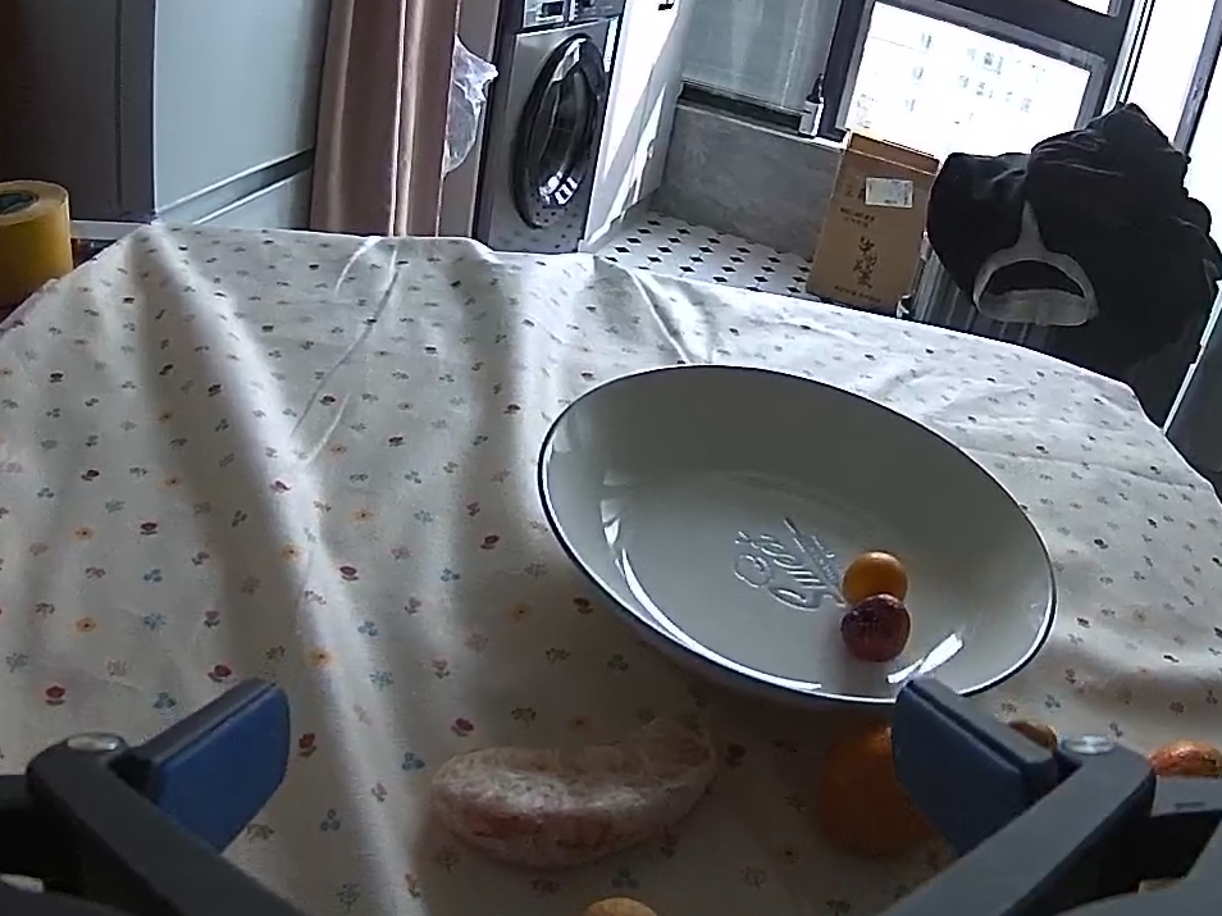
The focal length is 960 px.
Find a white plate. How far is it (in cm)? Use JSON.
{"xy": [716, 493], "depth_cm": 40.3}
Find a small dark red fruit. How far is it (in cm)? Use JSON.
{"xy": [879, 621], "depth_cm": 32.5}
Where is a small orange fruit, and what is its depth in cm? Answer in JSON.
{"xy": [865, 812], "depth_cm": 25.7}
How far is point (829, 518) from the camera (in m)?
0.41
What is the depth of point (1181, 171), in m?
1.13
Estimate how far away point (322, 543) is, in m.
0.34
